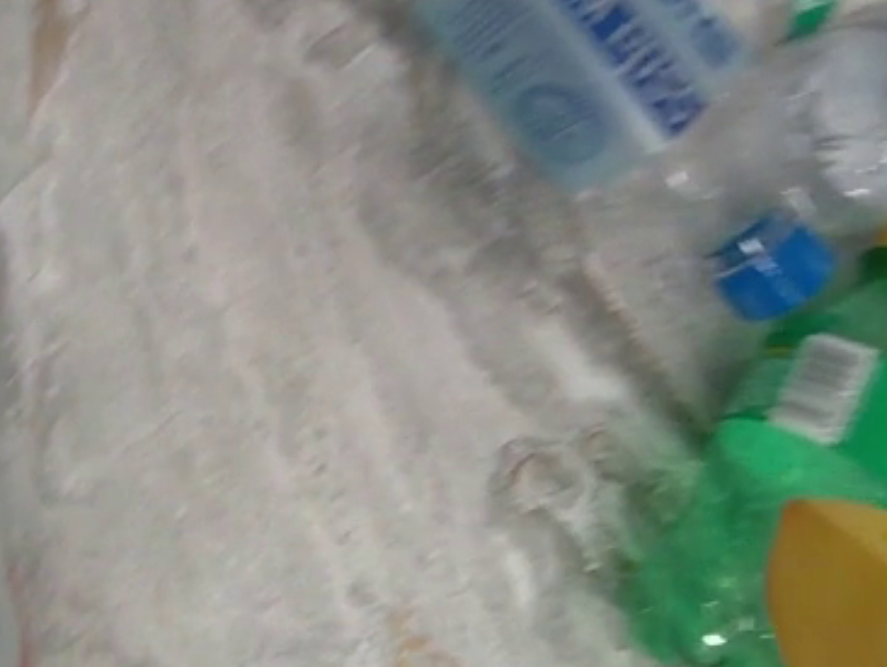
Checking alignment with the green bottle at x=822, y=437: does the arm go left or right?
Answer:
right
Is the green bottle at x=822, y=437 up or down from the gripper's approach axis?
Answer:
Down.
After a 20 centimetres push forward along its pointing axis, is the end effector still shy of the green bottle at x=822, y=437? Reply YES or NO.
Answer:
NO.
